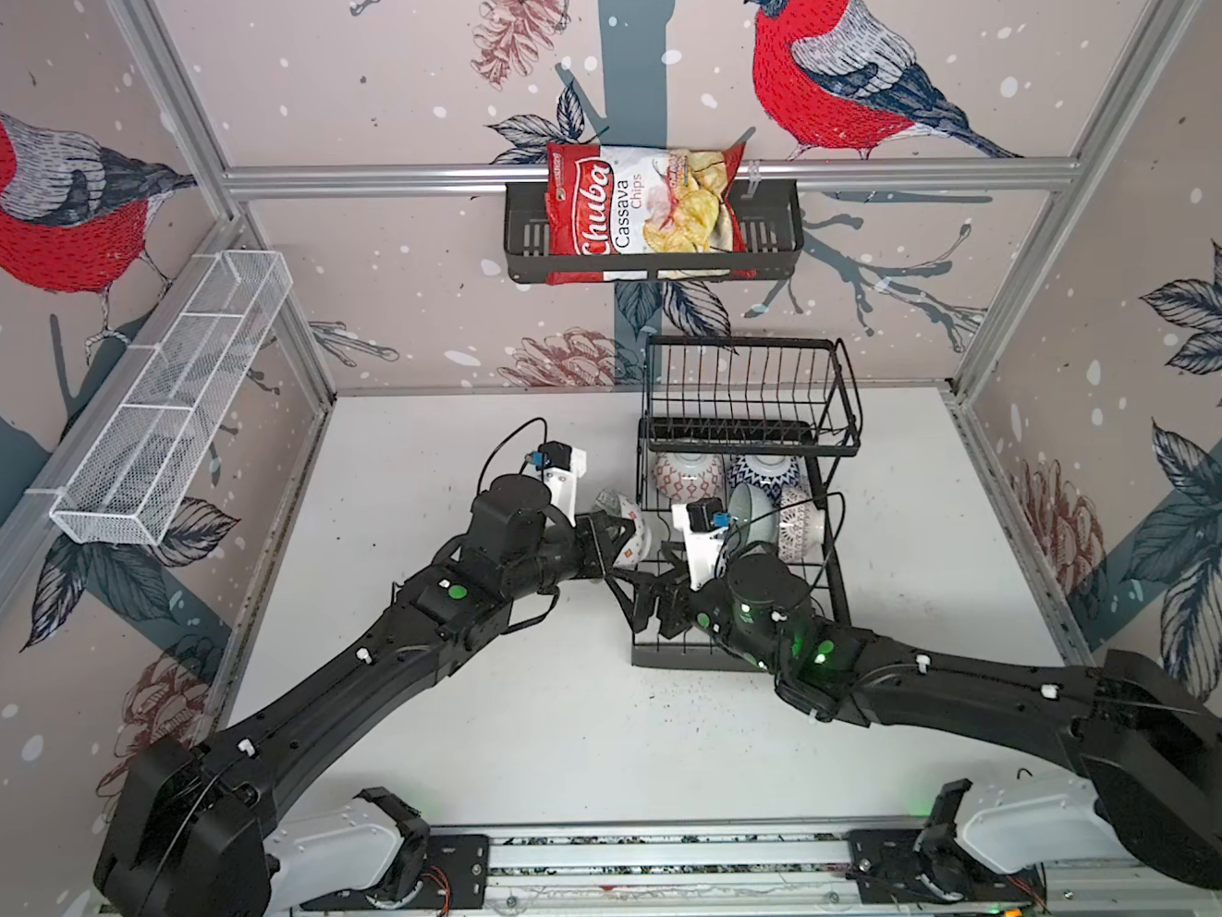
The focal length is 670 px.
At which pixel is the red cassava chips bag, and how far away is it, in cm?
(601, 201), 88.3 cm
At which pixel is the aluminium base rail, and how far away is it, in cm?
(631, 874), 75.9 cm
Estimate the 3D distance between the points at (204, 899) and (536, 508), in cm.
33.7
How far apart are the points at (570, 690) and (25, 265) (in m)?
0.76
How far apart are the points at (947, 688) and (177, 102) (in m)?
1.07
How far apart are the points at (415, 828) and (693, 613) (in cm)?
34.1
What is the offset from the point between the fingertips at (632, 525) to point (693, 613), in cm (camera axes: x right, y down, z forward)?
6.1, 8.2, -7.9
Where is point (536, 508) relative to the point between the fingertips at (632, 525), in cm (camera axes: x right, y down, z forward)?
-9.1, -3.6, -18.1
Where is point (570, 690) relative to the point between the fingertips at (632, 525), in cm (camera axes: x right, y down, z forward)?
-7.8, 23.1, 11.0
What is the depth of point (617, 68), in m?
0.87
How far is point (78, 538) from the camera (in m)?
0.66
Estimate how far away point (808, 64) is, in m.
0.87
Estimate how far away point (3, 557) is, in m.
0.59
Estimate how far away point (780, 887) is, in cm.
73.9
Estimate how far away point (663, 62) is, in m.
0.87
